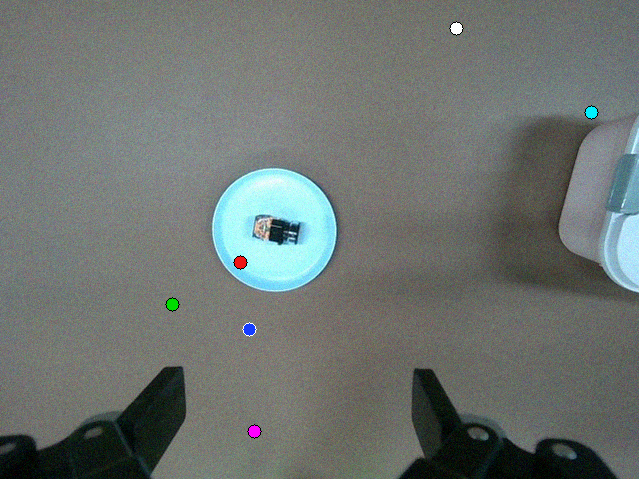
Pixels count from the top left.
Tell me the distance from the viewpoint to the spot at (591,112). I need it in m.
0.558
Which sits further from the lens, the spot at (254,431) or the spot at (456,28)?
spot at (254,431)
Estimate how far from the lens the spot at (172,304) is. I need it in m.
0.622
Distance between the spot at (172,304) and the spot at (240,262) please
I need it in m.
0.136
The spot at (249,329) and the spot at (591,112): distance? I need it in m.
0.612
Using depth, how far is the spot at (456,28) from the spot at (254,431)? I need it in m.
0.707
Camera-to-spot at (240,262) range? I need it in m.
0.602
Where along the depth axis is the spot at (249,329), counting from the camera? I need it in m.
0.626
